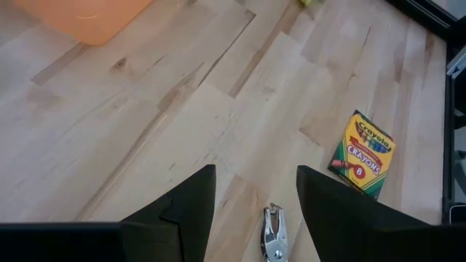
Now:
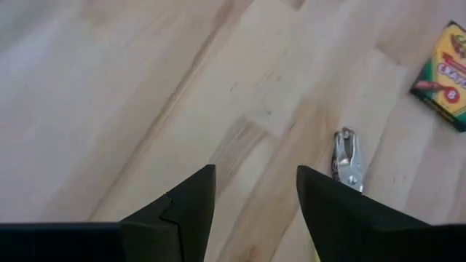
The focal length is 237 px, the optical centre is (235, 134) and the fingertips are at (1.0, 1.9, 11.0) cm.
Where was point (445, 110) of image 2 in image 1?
[356, 184]
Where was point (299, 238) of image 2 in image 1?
out of view
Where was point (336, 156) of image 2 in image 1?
[264, 230]
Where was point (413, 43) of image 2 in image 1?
[329, 127]
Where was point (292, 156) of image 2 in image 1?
[224, 232]
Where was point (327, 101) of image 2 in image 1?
[256, 180]
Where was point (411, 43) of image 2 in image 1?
[327, 127]
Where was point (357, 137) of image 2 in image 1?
[283, 212]
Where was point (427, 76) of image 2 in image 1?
[340, 155]
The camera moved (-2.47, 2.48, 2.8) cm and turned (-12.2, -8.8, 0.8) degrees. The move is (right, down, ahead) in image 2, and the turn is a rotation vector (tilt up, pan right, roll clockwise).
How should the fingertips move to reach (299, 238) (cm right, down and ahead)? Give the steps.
Match in image 1: out of view, so can't triangulate
Depth by eye ≈ 20.1 cm
Right of the camera ≈ 5.5 cm
Down from the camera ≈ 9.0 cm
From the fingertips = (right, down, depth) − fingertips = (5.5, 9.0, 20.1) − (1.0, 1.9, 11.0) = (4.5, 7.1, 9.1) cm
Between the fingers? no
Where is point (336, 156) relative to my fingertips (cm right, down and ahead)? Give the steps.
Match in image 1: (264, 230)
Lens distortion: small
Without the rotation = (264, 230) rotated by (12.2, 8.8, -0.8) degrees = (300, 176)
Parallax in x = 300 − 336 = -36 px
Pixels from centre = 300 − 235 = 65 px
Depth = (focal length × move right − pixels from centre × move ahead) ÷ parallax = (237 × (-2.47) − 65 × 2.8) ÷ (-36) = (-585.39 − 182) ÷ (-36) = -767.39 ÷ (-36) = 21.3 cm
Right of the camera = (x − centre x) × depth ÷ focal length = (336 − 235) × 21.3 ÷ 237 = 9.1 cm
Down from the camera = (y − centre y) × depth ÷ focal length = (156 − 134) × 21.3 ÷ 237 = 2.0 cm
From the fingertips = (right, down, depth) − fingertips = (9.1, 2.0, 21.3) − (1.0, 1.9, 11.0) = (8.1, 0.1, 10.3) cm
Between the fingers? no
